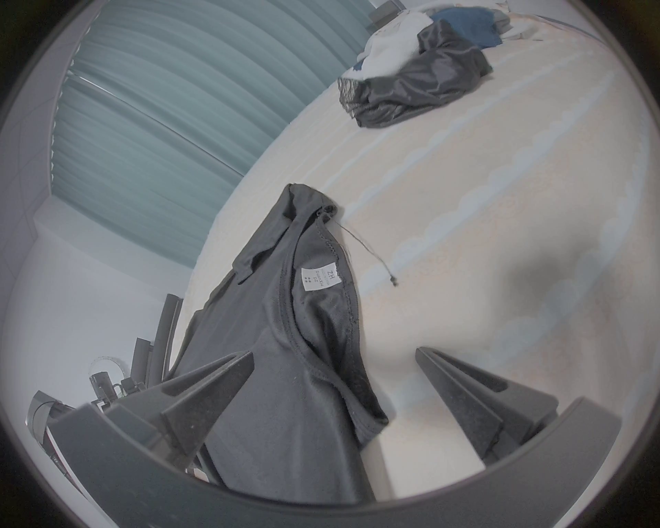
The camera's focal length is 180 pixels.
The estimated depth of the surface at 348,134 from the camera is 249mm.
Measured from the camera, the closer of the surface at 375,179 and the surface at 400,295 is the surface at 400,295.
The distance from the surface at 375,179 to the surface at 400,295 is 118mm.
